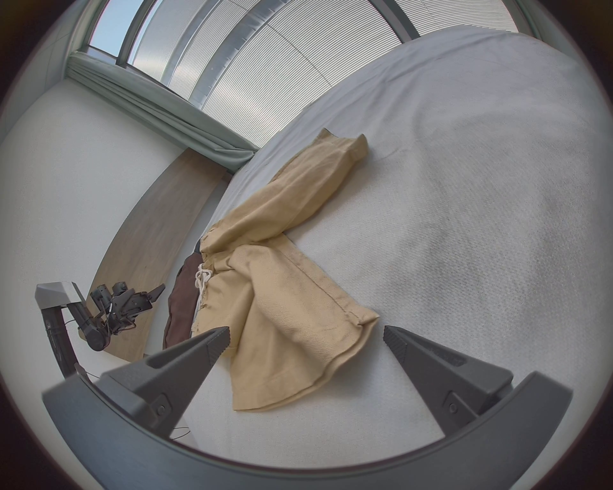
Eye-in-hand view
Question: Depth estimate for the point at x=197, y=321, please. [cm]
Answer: 31.5 cm

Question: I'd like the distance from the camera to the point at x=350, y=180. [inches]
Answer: 7.3 in

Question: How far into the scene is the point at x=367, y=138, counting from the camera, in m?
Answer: 0.200 m

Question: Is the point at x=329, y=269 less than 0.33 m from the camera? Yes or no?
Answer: yes

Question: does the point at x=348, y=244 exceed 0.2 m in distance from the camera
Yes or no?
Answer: no

